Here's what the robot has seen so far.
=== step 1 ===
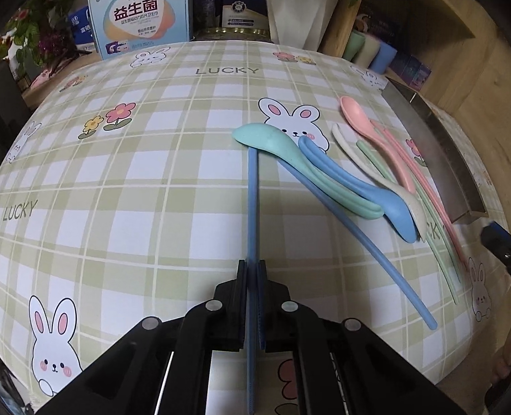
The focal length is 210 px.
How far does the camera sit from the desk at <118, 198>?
The camera is 14.2 cm from the desk at <118, 198>.
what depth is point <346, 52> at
Somewhere near 37.3 cm.
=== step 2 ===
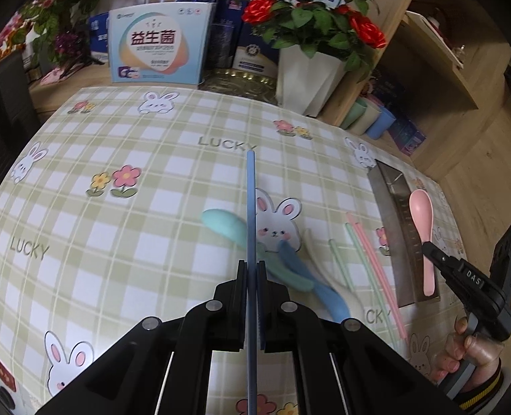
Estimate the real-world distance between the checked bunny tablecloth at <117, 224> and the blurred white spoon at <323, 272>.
Best guess: 25.4 cm.
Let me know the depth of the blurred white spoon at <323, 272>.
About 23.8 cm.
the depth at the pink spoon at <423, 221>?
Roughly 21.6 cm from the viewpoint.
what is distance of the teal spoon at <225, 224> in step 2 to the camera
It's roughly 23.1 cm from the lens.
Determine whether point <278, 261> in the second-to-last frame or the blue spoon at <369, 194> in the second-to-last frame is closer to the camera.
The closer one is point <278, 261> in the second-to-last frame.
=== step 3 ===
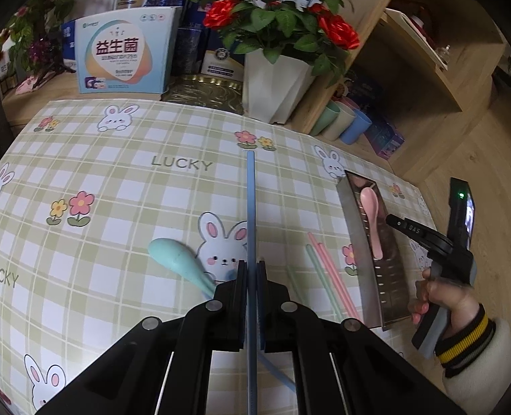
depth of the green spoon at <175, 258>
It's about 20.3 cm away.
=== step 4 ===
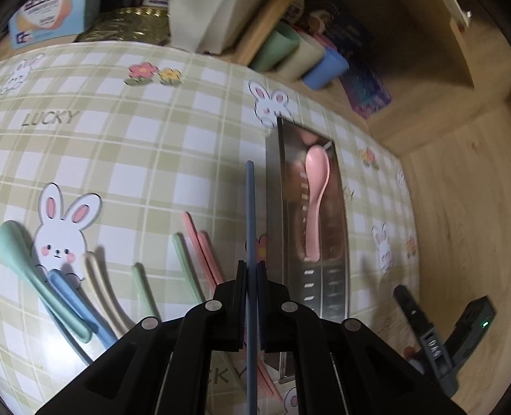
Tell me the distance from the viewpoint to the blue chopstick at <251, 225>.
14.6 cm, roughly.
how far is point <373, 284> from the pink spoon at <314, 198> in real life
Roughly 19.4 cm in a straight line.
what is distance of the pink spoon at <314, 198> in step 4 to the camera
About 24.8 cm.
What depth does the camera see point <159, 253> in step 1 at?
Somewhere near 12.7 cm.
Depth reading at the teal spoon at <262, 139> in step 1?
16.9 cm or so.
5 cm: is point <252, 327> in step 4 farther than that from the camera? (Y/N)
Y
